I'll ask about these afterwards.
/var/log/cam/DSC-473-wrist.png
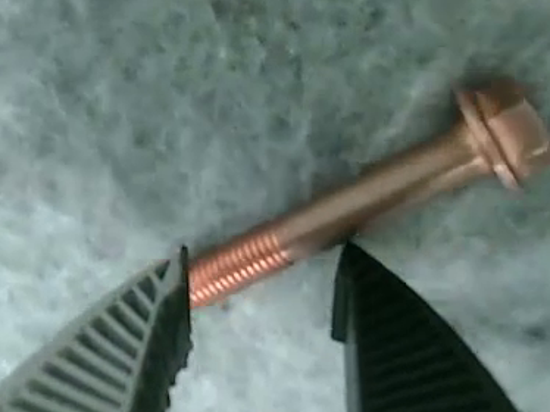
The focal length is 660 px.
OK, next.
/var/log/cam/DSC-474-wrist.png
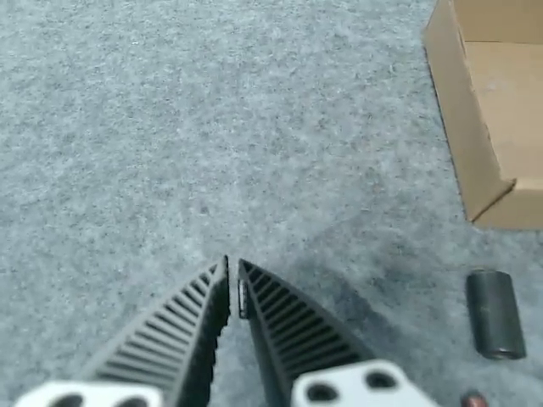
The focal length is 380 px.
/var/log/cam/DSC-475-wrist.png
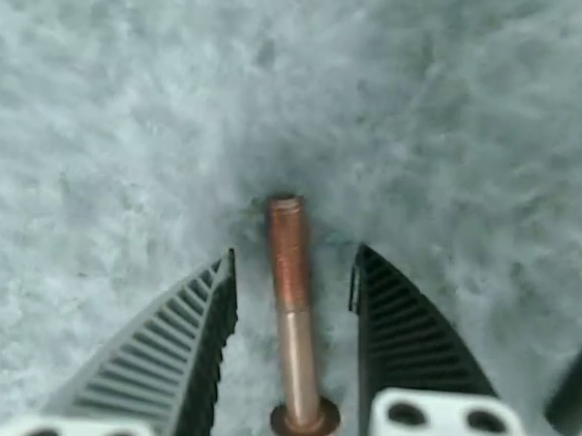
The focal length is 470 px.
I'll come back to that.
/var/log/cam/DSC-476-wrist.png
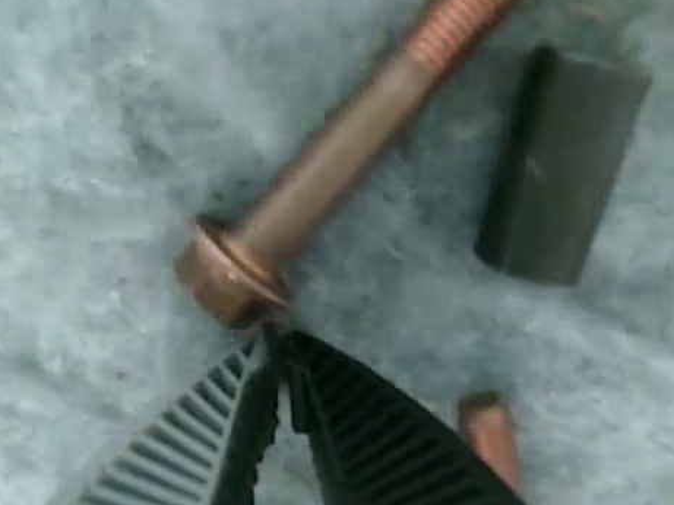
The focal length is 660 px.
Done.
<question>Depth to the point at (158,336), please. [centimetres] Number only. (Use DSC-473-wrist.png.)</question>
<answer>11.0</answer>
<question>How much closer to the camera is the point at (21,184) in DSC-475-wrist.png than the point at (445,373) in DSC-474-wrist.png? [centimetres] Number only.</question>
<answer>3.8</answer>
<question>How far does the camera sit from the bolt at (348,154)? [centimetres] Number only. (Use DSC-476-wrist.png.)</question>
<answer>11.0</answer>
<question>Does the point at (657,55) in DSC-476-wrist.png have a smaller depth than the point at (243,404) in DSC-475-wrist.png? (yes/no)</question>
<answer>yes</answer>
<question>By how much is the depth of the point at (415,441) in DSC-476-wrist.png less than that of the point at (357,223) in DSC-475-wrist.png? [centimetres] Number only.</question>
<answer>3.4</answer>
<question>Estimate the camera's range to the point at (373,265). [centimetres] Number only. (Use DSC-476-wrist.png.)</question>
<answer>12.2</answer>
